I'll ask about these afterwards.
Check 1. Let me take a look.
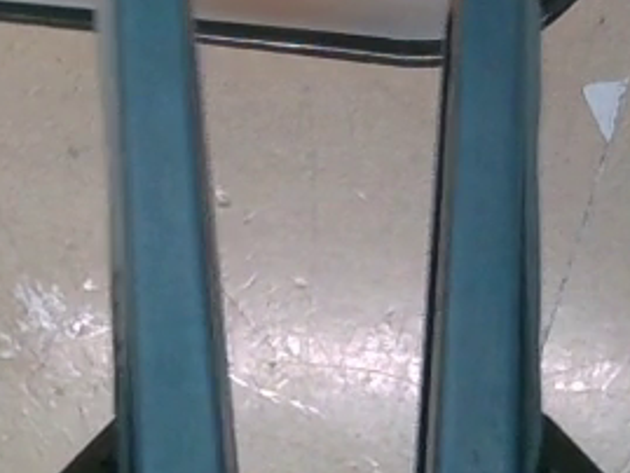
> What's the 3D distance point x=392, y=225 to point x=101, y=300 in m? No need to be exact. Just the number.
0.09
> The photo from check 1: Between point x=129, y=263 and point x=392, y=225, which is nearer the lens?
point x=129, y=263
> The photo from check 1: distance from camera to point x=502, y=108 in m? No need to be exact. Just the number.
0.08
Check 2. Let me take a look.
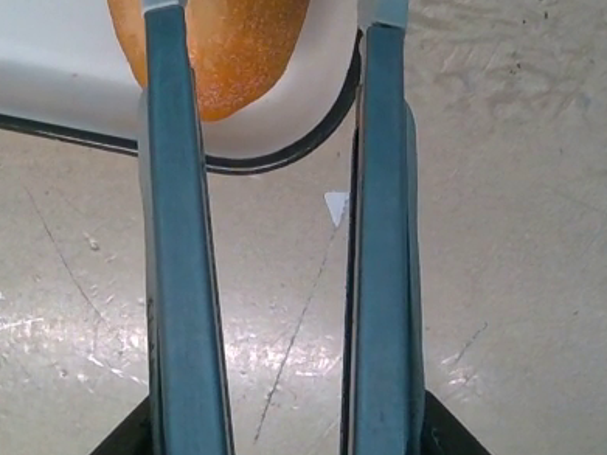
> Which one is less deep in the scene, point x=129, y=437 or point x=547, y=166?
point x=129, y=437
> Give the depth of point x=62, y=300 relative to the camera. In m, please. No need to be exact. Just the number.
0.25
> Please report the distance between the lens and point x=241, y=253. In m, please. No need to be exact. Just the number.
0.24
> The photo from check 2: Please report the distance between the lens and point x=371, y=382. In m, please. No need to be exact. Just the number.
0.08
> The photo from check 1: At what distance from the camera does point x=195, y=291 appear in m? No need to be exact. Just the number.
0.08
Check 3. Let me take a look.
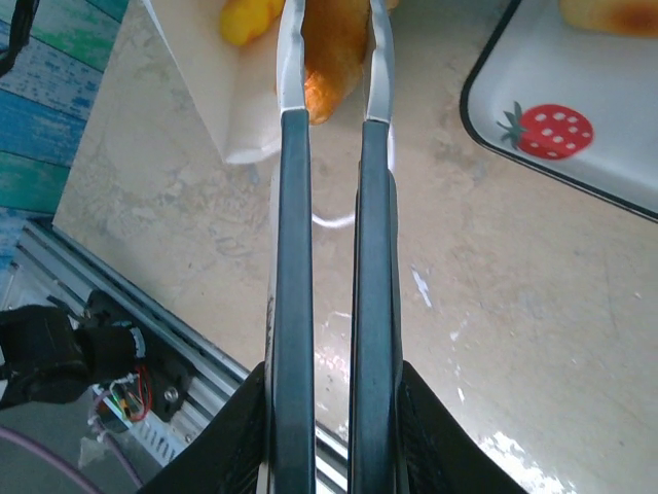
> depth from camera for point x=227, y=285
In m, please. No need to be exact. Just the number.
0.42
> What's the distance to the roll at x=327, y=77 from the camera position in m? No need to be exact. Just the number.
0.18
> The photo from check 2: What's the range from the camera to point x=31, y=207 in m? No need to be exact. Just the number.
0.24
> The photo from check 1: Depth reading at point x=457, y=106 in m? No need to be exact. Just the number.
0.08
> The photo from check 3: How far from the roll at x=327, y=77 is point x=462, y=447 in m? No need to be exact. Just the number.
0.16
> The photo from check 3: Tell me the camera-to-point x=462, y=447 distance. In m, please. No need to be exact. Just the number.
0.06
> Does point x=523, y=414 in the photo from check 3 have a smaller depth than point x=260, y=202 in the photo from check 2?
no
